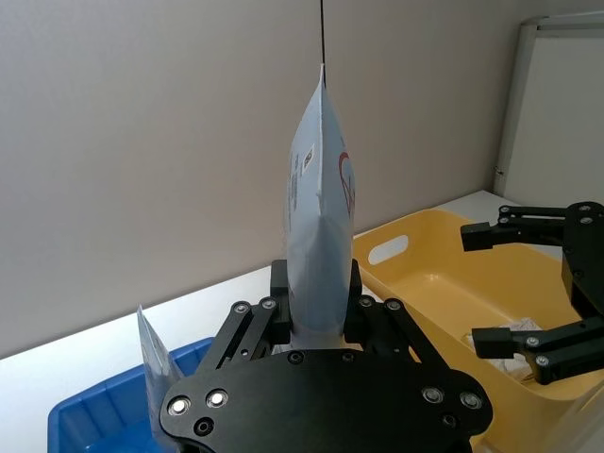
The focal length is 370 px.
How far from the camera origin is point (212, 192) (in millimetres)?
561

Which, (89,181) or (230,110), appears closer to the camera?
(89,181)

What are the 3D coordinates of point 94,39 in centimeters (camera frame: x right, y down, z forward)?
(-22.6, -20.7, 40.3)

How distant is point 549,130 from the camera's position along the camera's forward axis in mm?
732

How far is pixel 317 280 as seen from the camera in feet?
0.424

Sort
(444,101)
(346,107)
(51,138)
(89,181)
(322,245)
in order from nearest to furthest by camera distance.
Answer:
(322,245) → (51,138) → (89,181) → (346,107) → (444,101)

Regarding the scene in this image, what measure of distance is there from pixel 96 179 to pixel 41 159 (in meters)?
0.061

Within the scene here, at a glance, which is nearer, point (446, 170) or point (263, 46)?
point (263, 46)

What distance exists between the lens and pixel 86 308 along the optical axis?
0.534 meters

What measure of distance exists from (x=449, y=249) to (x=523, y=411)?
0.299 m

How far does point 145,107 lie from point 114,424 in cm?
36.8

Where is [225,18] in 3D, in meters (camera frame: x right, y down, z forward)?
(-0.095, -0.263, 0.462)

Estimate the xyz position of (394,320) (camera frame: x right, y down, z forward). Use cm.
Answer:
(3.6, 3.5, 14.2)

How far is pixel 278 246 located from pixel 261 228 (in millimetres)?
58

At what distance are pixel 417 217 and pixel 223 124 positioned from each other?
0.320m

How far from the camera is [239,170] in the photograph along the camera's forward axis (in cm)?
56.8

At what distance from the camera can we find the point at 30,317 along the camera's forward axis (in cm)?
49.7

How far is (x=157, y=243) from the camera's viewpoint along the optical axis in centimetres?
54.9

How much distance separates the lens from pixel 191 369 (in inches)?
16.25

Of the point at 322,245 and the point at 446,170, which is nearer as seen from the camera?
the point at 322,245

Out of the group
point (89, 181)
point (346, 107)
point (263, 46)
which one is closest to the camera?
point (89, 181)

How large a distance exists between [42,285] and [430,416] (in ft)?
1.782

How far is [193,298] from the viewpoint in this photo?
0.596 m
